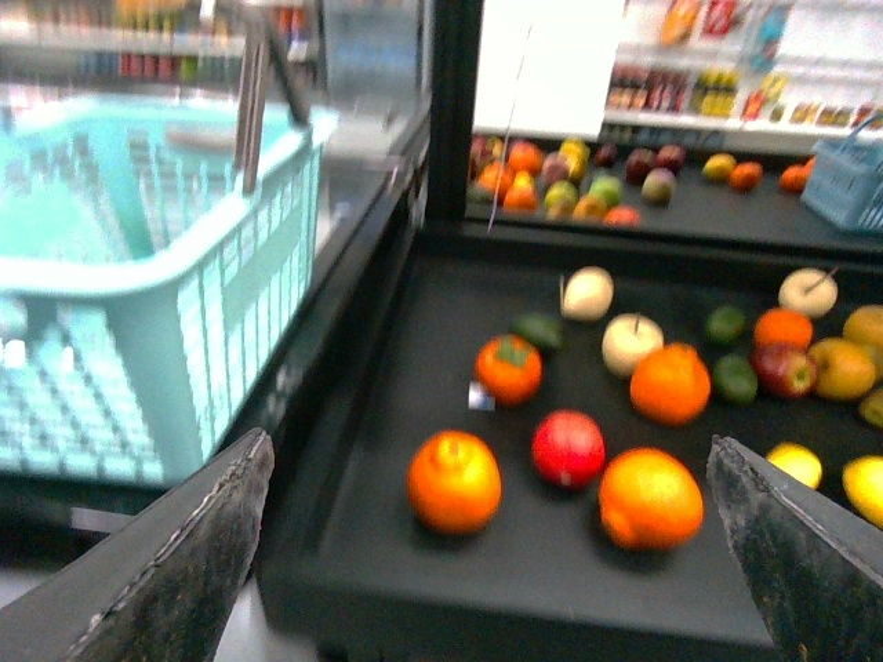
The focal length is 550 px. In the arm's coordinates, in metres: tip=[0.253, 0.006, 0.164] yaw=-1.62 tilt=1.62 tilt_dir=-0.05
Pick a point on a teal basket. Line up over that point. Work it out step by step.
Teal basket: at (152, 275)
Spot straight below the gripper: below the picture
Gap right in the picture ≈ -0.146 m
Gap up in the picture ≈ 0.169 m
Picture right, in the arm's axes = (cos(yaw), sin(yaw)) = (cos(-1.62), sin(-1.62)) = (-0.049, -0.999)
Picture up, in the arm's axes = (-sin(yaw), cos(yaw)) = (0.999, -0.049)
Move = gap right × picture right + gap up × picture up = -0.146 × (-0.049, -0.999) + 0.169 × (0.999, -0.049) = (0.176, 0.138) m
Goal = tip + move = (0.253, 0.006) + (0.176, 0.138) = (0.429, 0.144) m
Distance to move = √(0.176² + 0.138²) = 0.224 m
Lined up already (within 0.02 m)? 0.224 ≥ 0.02, so no
